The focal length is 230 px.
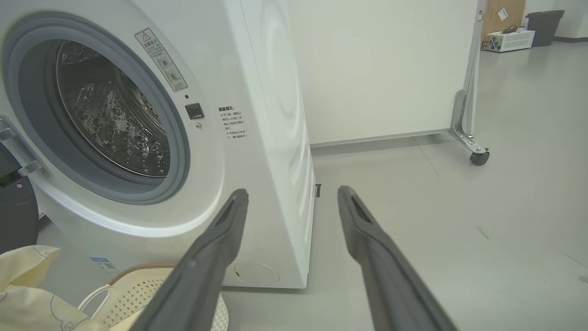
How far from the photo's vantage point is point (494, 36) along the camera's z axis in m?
2.090

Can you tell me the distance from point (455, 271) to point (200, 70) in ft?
2.211

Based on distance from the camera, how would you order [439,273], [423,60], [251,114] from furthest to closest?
[423,60]
[439,273]
[251,114]

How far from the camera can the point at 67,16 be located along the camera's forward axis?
0.283 meters

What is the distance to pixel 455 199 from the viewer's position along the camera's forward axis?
2.350 feet

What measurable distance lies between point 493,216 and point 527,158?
37.1 cm

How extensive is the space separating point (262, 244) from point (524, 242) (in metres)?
0.655

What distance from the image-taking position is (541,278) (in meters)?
0.471

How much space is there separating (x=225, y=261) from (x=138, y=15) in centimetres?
33.2

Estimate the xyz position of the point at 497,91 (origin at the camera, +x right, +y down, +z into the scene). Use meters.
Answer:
(1.242, -0.437, 1.341)

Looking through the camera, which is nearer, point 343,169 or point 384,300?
point 384,300

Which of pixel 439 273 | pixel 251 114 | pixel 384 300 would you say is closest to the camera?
pixel 384 300

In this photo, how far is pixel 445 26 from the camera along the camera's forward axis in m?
0.757

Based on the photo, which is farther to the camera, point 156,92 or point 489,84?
point 489,84

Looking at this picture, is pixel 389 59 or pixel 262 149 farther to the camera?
pixel 389 59

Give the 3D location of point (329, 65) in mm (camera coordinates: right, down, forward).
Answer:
(135, -370, 854)

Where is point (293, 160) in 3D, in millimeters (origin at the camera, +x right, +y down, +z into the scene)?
(2, -7, 510)

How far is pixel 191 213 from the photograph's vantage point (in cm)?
46.3

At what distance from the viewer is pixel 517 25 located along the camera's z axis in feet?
7.067

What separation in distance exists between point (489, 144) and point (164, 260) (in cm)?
122.6

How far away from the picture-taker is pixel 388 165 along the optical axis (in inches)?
36.78

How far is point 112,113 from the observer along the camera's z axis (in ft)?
1.684

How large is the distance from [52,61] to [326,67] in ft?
2.474
